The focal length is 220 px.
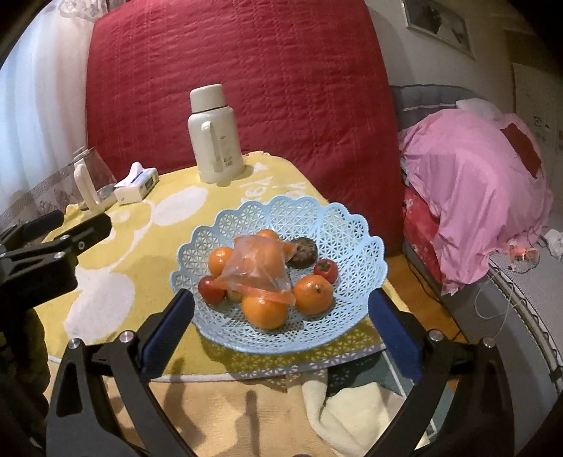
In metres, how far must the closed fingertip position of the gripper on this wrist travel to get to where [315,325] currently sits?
0.083

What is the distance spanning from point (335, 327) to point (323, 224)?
0.146 metres

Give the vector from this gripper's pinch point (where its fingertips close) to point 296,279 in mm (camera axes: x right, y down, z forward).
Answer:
(19, 19, 114)

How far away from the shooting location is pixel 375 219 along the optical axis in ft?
3.729

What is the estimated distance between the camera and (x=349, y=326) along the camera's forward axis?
0.455 ft

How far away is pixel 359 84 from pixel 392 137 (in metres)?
0.345

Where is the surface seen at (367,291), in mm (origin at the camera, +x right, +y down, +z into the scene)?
(80, 55, 179)

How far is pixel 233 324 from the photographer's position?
0.190 metres

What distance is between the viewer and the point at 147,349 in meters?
0.061

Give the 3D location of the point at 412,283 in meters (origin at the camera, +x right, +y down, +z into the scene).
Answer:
(0.738, 0.296, 1.015)

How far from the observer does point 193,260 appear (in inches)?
9.04

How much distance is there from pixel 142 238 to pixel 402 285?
118.3 centimetres

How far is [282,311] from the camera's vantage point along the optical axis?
182 millimetres

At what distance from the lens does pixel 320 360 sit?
161 millimetres

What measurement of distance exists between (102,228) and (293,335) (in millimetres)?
180

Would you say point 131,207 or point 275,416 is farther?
point 131,207

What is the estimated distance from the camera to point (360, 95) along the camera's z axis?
0.915 metres

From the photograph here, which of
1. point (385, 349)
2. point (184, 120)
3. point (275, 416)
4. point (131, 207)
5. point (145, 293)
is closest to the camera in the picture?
point (275, 416)

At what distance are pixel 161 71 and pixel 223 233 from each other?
108.8 cm

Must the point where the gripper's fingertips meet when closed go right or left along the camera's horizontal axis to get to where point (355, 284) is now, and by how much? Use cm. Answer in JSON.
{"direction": "right", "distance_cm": 7.6}

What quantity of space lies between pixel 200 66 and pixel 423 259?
1.522m

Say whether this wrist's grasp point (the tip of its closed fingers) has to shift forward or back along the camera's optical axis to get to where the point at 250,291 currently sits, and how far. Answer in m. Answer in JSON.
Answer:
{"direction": "forward", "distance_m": 0.057}

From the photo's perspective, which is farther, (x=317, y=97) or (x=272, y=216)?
(x=317, y=97)

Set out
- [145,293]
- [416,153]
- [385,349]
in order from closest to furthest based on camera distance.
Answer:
[385,349] < [145,293] < [416,153]

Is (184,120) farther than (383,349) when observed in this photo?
Yes

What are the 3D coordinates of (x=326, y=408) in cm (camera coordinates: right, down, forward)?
(3.5, 13.3, 11.8)

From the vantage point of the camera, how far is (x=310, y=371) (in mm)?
155
